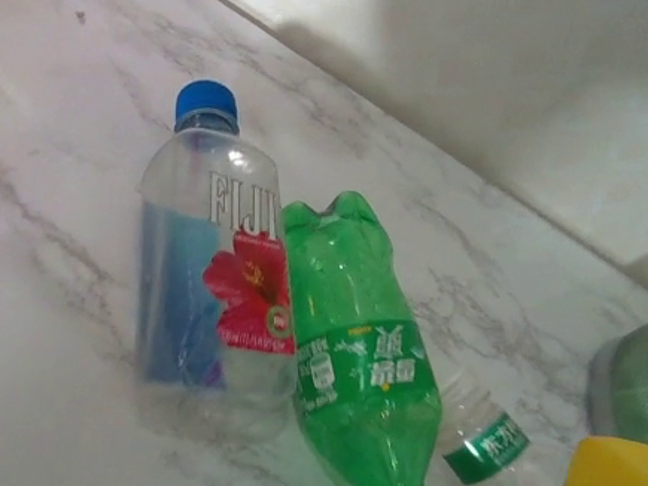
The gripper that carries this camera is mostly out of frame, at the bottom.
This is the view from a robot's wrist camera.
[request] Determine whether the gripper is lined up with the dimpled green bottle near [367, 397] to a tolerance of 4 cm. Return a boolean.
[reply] False
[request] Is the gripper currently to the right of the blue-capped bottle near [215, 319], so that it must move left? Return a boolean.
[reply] True
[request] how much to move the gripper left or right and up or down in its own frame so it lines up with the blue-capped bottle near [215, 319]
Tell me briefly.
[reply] Move 2.2 cm to the left and 4.3 cm down.
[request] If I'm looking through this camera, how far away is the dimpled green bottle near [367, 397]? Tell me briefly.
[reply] 23.5 cm from the camera.
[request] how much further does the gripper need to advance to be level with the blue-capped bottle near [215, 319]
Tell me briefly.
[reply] 10.9 cm.
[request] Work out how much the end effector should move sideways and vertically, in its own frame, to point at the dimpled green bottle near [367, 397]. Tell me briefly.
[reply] Go 3.7 cm to the right and 8.3 cm down.
